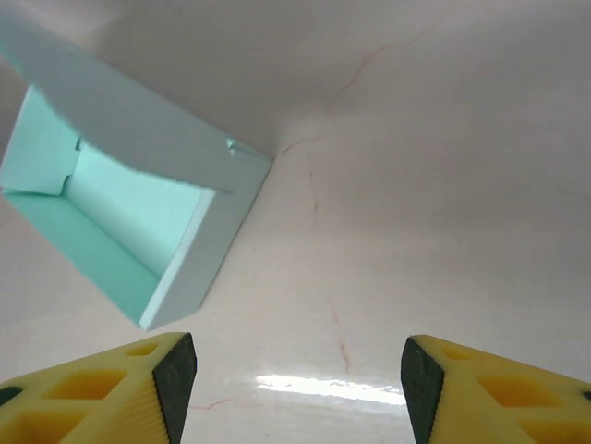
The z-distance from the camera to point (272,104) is one hundred ninety-six millimetres.
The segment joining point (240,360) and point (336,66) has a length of one hundred sixty-six millimetres.
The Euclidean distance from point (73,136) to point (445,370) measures two hundred sixty-eight millimetres.
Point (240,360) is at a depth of two hundred five millimetres.
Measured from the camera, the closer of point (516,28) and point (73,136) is point (516,28).
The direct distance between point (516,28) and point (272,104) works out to one hundred fifteen millimetres.
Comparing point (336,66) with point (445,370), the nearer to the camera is point (445,370).
